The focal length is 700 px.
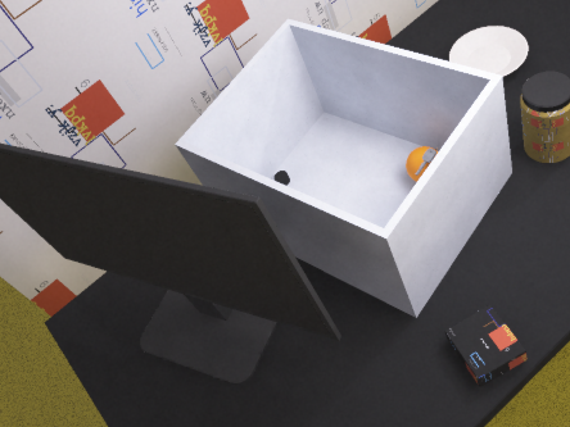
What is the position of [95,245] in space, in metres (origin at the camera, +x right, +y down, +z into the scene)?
(-0.282, 0.048, 1.060)

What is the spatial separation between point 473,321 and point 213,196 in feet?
1.476

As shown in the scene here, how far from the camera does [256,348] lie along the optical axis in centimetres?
108.7

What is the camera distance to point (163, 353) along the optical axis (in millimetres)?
1138

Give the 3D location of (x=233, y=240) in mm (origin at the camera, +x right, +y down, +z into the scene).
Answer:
(-59, 31, 808)

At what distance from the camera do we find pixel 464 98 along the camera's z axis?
1.040m

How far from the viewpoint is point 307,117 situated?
131.4 cm

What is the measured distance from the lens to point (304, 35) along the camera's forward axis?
1178mm

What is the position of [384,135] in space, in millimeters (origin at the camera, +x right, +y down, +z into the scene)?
(181, -142, 1265)

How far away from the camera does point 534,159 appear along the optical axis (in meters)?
1.125

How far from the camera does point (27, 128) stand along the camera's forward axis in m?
1.178

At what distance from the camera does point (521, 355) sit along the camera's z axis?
3.058ft

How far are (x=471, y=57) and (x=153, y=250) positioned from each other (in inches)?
28.36

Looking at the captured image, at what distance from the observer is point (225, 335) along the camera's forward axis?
3.672 ft

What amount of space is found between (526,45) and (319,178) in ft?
1.475

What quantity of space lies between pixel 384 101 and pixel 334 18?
0.344 meters
